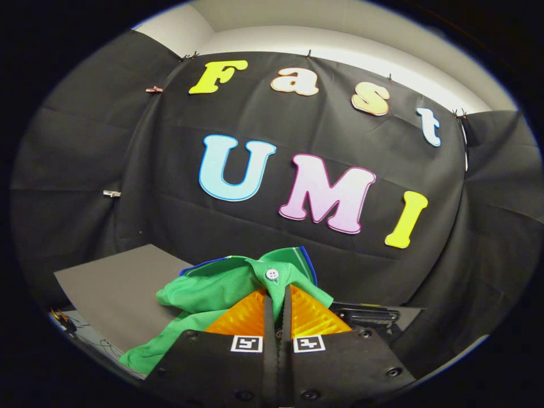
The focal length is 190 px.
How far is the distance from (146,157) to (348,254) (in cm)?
117.9

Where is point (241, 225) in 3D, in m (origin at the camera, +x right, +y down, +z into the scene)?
(-0.131, 0.104, 0.788)

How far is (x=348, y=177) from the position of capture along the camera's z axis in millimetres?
721

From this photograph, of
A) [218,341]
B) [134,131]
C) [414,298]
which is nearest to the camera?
[218,341]

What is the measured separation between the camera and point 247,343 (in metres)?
0.06

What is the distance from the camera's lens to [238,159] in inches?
30.50

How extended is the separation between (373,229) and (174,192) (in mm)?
945

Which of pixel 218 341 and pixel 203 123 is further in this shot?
pixel 203 123

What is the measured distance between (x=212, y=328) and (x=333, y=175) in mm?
746

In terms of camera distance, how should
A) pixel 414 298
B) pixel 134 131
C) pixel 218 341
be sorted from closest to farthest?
1. pixel 218 341
2. pixel 414 298
3. pixel 134 131

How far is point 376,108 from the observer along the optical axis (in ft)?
2.23

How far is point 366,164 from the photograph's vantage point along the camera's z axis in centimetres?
70.7

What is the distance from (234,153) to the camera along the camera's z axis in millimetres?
775

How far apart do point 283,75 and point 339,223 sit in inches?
34.57

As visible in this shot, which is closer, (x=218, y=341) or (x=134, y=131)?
(x=218, y=341)

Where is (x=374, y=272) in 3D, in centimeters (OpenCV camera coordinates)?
(47.2, 35.9, 71.1)

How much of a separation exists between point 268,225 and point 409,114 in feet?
3.20

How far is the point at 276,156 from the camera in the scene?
754 millimetres

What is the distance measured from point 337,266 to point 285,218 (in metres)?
0.34

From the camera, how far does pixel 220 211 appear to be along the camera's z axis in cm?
79.8

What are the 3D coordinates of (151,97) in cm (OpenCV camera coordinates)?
(-74.0, -75.5, 75.4)

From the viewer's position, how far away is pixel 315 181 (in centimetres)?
74.0

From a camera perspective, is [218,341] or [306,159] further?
[306,159]
